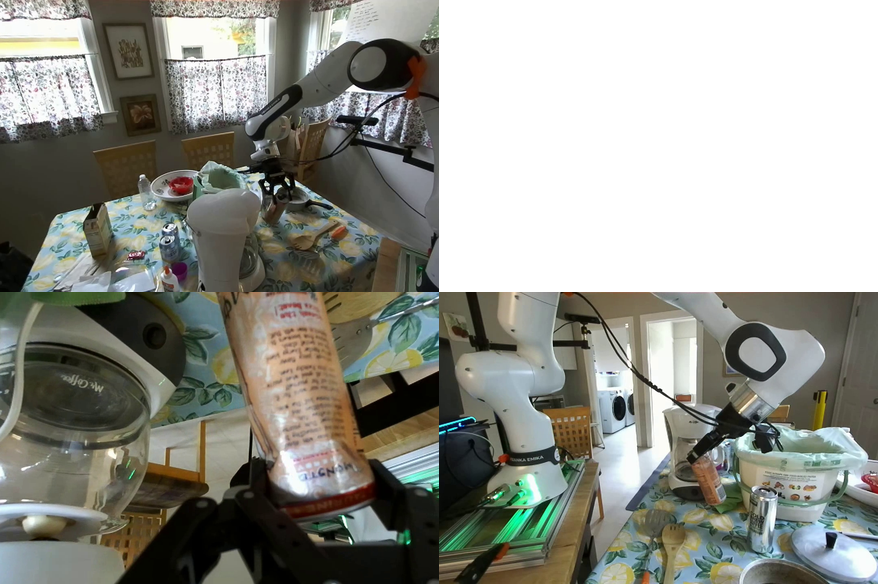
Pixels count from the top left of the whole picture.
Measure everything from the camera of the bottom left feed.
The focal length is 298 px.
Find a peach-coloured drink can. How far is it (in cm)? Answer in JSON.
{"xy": [301, 393], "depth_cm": 14.0}
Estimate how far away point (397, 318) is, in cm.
32.8
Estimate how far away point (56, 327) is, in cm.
24.0
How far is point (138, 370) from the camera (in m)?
0.294
